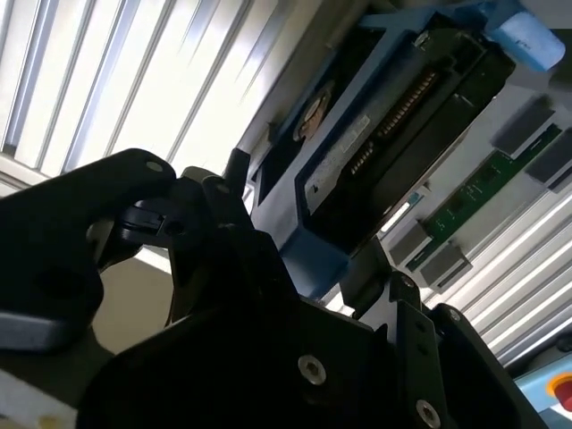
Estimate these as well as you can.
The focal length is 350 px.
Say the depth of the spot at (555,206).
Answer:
About 28.2 centimetres.
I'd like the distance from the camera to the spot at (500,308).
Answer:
The spot at (500,308) sits about 33.5 centimetres away.
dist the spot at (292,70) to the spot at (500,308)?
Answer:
Around 29.2 centimetres, point to point.
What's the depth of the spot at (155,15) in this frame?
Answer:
The camera is 21.3 centimetres from the spot at (155,15).
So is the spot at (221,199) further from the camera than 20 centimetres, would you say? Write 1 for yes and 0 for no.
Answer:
0
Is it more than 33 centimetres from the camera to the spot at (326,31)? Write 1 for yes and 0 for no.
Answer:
0
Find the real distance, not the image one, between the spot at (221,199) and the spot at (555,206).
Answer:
I get 29.4 centimetres.
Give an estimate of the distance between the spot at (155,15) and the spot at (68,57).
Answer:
6.4 centimetres
